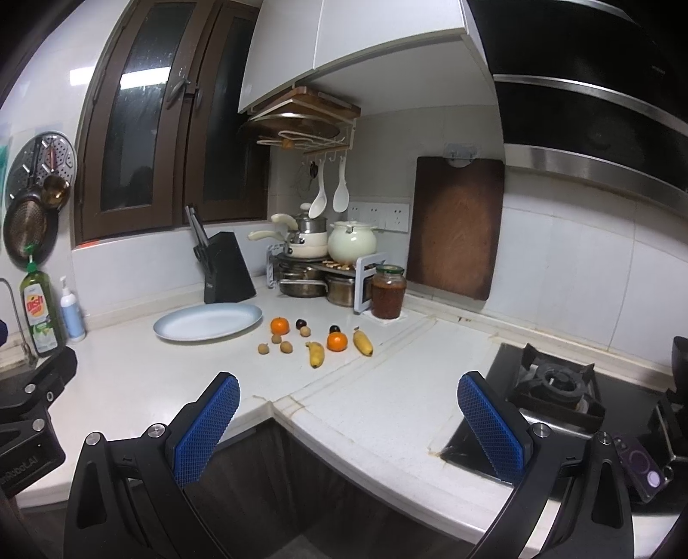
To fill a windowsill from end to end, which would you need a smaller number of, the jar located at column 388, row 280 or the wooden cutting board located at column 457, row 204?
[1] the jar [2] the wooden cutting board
2
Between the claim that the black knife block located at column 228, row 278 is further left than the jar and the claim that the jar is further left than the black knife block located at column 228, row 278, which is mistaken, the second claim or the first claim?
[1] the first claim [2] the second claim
2
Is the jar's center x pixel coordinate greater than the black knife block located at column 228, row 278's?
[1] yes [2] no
1
